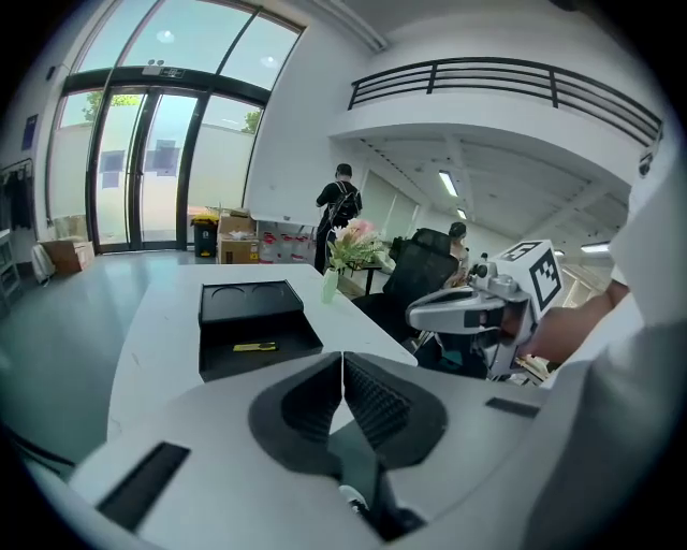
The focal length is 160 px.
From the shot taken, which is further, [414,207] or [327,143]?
[414,207]

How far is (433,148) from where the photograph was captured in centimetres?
213.6

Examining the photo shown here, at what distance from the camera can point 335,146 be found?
263.9cm

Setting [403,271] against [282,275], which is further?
[403,271]

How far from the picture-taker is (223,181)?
2.020m

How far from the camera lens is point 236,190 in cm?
221.5

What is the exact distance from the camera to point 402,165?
350.3cm

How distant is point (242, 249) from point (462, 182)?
14.104 feet

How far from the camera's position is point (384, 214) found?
14.775 ft

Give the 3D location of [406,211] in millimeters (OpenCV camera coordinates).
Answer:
(2101, -2113, 4993)

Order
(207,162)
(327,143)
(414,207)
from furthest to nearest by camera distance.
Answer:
(414,207) > (327,143) > (207,162)

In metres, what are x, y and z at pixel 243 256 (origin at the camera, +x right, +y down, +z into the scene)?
(-1.265, -0.232, 1.860)

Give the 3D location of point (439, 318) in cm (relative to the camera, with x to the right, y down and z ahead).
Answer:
(10.0, 4.6, 15.0)

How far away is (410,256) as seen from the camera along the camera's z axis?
138.9cm

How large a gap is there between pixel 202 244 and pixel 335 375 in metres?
2.824

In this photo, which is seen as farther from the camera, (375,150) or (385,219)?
(385,219)

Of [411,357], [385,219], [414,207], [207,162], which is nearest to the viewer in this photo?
[411,357]

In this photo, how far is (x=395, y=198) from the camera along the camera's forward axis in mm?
4461

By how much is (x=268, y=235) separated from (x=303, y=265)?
1700 millimetres

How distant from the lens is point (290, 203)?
267.5 centimetres

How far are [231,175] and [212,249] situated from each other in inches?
48.22

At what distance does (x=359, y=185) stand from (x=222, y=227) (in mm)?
2897

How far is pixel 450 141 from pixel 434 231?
5.150 feet
